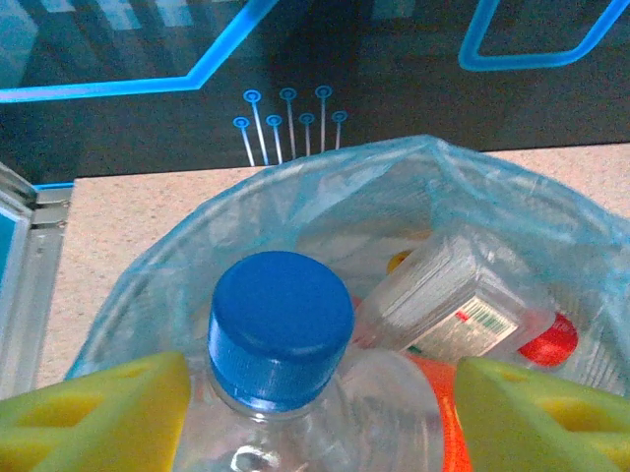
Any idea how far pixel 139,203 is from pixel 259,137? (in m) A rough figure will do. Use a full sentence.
Going straight from pixel 139,203 to pixel 259,137 covers 0.18 meters.
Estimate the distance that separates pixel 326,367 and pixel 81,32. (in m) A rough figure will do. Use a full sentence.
Measured point to point, pixel 326,367 and pixel 81,32 are 0.36 meters apart.
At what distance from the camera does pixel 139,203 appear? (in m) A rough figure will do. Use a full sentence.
By my estimate, pixel 139,203 is 0.49 meters from the camera.
